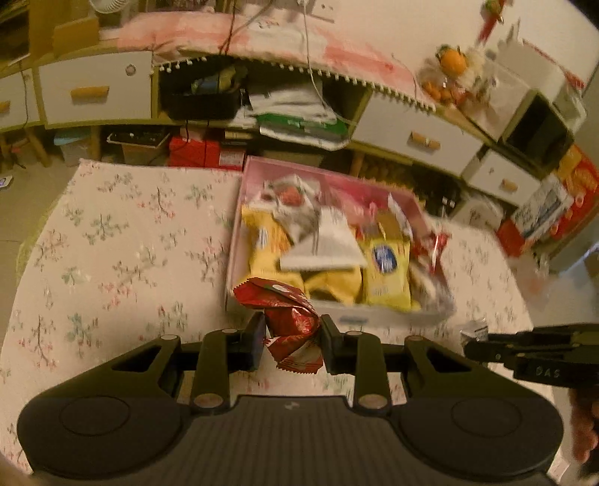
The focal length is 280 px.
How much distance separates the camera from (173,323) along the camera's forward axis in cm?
23.1

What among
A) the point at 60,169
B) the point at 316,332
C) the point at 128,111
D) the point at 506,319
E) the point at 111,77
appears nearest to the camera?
the point at 316,332

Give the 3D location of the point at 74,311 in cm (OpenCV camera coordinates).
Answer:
(-20.4, 5.3, 20.1)

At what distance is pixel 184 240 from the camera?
28.4cm

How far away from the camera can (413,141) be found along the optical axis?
0.737 meters

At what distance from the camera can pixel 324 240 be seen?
23.7 cm

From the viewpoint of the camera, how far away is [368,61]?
0.585 m

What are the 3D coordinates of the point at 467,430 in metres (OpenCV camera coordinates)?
(0.039, 0.039, 0.043)

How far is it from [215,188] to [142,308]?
0.182 meters

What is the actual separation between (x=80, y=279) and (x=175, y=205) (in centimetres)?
14.4

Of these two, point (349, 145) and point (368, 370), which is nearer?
point (368, 370)

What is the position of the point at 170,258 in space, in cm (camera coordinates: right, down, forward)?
(-12.4, 0.3, 26.8)

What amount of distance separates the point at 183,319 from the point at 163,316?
0.063ft

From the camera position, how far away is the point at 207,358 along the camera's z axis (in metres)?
0.081

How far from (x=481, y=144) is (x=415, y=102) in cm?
32.9

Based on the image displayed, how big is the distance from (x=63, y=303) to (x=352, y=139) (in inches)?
30.24

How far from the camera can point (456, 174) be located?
0.839 m

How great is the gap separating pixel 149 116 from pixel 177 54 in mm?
189

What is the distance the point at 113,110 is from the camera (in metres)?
0.547

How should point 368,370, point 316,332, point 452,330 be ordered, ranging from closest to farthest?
point 368,370
point 316,332
point 452,330

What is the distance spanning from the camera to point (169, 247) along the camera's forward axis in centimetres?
27.5

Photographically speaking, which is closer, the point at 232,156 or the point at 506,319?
the point at 506,319

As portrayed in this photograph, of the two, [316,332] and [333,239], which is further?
[333,239]
